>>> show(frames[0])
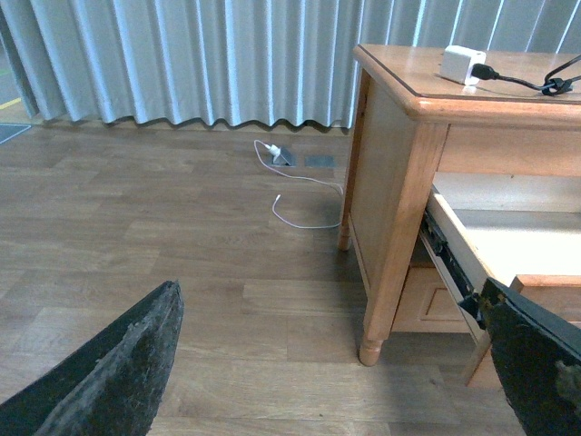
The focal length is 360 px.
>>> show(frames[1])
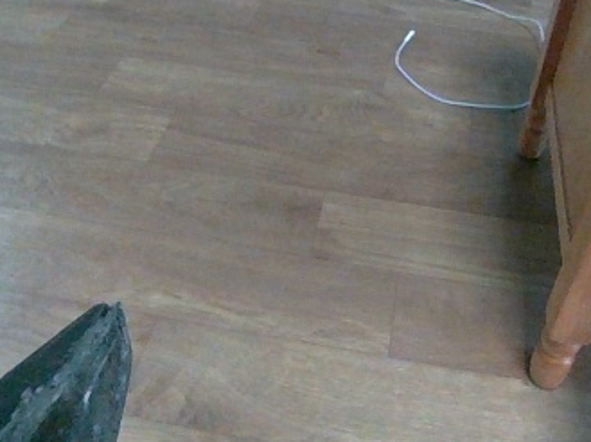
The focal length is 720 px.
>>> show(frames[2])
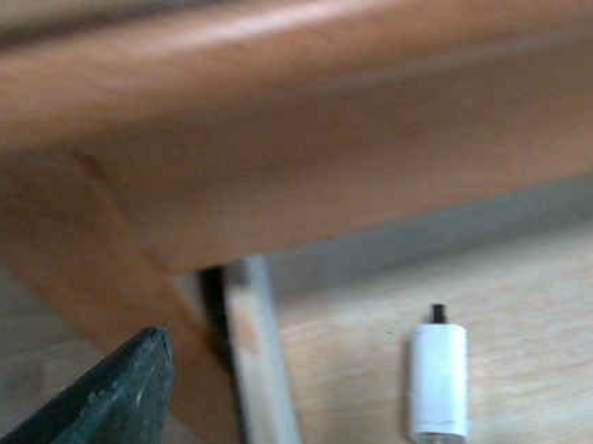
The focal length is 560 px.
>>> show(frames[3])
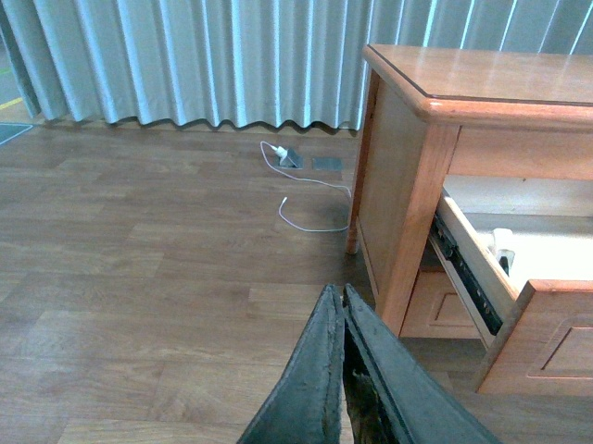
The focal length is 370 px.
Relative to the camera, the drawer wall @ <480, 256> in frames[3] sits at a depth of 0.37 metres.
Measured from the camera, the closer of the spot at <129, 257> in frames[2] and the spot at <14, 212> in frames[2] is the spot at <14, 212> in frames[2].
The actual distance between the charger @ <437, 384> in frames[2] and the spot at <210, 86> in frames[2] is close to 0.17 metres.
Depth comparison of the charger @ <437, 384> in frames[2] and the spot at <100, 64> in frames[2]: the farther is the charger @ <437, 384> in frames[2].
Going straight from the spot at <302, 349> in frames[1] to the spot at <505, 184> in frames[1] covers 0.36 metres.
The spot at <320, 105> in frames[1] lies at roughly 1.03 metres from the camera.
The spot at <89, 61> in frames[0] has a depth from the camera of 1.53 metres.
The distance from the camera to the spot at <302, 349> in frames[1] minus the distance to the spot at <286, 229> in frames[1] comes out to -0.13 metres.
